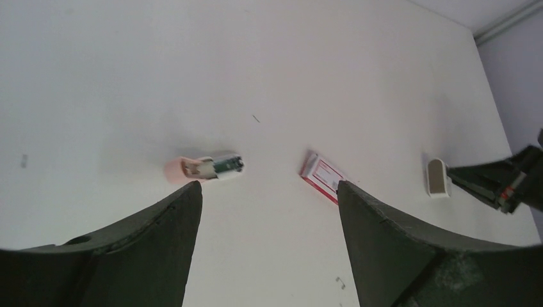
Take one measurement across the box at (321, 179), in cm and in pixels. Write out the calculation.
True size ≈ 4.1 cm
Edges: (315, 188), (332, 164)
Size in the image = √((332 - 315)² + (188 - 164)²) = 29 px
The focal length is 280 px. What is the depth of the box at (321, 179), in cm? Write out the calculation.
Depth = focal length · true size / size in the image = 280 · 4.1 / 29 = 39.6 cm
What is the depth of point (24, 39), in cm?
27.0
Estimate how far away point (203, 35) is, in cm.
36.1
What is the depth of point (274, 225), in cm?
32.9
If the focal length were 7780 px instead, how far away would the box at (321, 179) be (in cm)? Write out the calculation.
Depth = focal length · true size / size in the image = 7780 · 4.1 / 29 = 1099.9 cm
